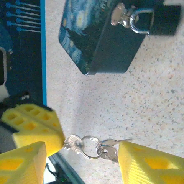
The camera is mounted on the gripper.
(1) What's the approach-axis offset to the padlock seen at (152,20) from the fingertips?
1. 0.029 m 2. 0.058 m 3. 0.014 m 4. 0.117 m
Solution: 4
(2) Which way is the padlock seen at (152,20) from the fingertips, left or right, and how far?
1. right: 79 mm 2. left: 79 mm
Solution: 1
